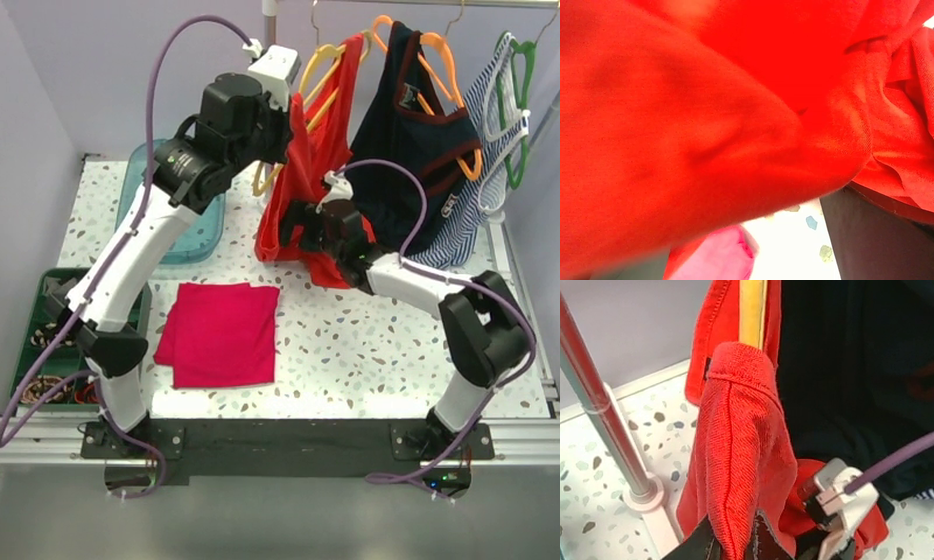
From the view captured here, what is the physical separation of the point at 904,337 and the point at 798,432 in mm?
200

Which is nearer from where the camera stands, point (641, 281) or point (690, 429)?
point (641, 281)

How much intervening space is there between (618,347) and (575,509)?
9.31 inches

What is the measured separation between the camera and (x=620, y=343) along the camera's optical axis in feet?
1.986

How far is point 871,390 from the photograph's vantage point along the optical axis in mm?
517

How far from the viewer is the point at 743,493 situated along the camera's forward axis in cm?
10.5

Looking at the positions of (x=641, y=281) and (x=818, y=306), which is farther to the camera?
(x=641, y=281)

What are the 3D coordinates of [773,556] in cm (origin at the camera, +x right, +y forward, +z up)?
(0.6, 9.2, -3.1)

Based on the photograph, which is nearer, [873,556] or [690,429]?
[873,556]

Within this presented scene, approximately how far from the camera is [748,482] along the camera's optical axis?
0.106 m

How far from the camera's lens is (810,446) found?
20.07 inches

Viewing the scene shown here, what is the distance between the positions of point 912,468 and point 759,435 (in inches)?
17.91

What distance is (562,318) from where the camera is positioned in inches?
9.86

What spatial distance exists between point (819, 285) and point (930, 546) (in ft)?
1.236

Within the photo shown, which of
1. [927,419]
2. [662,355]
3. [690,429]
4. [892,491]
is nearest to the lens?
[927,419]

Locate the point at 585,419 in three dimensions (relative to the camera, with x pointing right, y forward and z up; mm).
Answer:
(-241, 623, 0)

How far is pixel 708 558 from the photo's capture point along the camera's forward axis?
0.091 meters

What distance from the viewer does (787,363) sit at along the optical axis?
0.546 metres

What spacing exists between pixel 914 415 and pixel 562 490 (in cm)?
47.1

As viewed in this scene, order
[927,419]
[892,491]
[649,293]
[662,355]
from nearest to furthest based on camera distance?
[927,419]
[892,491]
[649,293]
[662,355]

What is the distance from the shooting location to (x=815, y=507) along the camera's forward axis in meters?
0.285

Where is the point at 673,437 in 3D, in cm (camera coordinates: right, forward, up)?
(-10.9, 61.2, -2.7)

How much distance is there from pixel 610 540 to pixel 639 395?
225 millimetres
